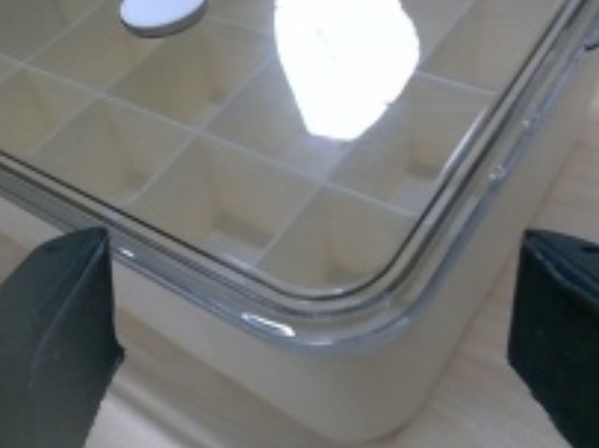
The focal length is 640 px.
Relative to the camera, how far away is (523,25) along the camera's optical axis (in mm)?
274

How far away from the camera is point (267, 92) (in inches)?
10.55

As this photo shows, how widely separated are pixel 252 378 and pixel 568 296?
0.133m

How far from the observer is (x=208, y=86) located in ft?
1.047

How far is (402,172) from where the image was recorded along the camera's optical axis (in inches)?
10.66

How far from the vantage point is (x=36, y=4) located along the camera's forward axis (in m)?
0.343

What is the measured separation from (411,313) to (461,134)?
0.124m

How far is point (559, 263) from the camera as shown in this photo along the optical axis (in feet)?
0.297

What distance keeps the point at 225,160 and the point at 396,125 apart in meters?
0.067

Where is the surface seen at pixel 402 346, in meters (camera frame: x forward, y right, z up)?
(0.159, 0.025, -0.030)

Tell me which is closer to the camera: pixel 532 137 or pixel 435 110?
pixel 532 137

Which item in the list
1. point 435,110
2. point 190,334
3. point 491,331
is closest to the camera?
point 190,334

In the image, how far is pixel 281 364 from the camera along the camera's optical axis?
171 millimetres

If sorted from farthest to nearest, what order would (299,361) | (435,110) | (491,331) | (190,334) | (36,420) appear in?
(435,110) > (491,331) > (190,334) > (299,361) > (36,420)

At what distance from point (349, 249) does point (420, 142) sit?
64 millimetres

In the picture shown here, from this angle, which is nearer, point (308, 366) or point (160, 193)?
point (308, 366)

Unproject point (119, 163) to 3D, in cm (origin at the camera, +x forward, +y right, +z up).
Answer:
(27.7, -7.9, 2.7)

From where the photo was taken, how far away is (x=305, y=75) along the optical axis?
0.928 feet

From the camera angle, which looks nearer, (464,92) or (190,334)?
(190,334)

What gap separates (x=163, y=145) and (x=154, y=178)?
0.035 metres

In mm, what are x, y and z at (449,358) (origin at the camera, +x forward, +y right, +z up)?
(223, 51, -46)

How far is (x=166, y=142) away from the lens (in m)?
0.255

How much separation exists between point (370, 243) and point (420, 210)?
0.063m
